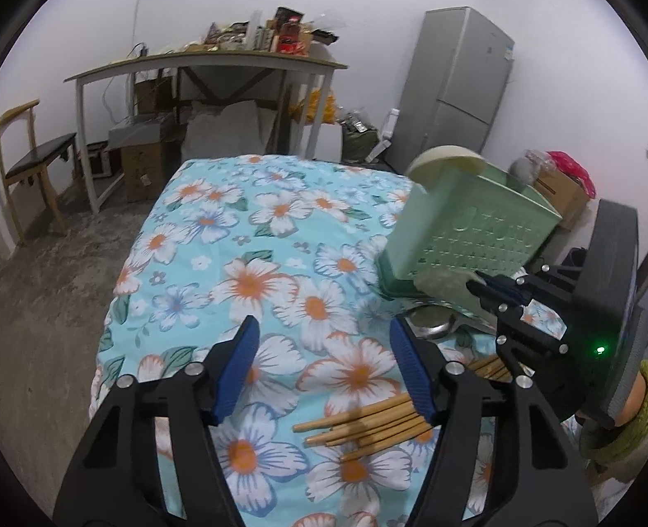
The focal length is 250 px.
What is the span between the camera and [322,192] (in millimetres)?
331

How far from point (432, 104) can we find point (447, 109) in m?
0.12

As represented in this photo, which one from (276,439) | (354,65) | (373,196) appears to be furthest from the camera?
(354,65)

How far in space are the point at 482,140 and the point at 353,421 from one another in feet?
7.64

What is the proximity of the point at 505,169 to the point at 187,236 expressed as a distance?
88.59 inches

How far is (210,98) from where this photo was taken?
1.39 meters

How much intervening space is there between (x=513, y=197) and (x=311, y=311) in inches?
7.63

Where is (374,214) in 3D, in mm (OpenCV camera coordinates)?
(66, -64, 326)

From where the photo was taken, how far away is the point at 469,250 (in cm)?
21.2

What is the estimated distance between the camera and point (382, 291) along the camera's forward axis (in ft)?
0.79

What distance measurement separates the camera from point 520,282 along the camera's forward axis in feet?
0.52

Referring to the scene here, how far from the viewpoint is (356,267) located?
0.811 feet

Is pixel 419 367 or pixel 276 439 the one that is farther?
pixel 276 439

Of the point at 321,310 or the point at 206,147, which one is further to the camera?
the point at 206,147

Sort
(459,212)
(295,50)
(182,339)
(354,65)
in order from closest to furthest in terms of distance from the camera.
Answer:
(182,339)
(459,212)
(295,50)
(354,65)

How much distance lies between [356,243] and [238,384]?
0.21 metres

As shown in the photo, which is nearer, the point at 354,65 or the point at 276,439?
the point at 276,439

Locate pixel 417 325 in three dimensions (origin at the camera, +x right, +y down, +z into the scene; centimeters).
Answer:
(8.4, 5.6, 21.4)

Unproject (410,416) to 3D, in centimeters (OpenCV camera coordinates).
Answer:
(5.9, 10.6, 14.5)

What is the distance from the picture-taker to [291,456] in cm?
11.3

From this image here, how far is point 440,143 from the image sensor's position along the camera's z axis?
1.64 meters

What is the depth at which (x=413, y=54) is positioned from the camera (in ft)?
5.15

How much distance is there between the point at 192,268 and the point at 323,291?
4.50 inches
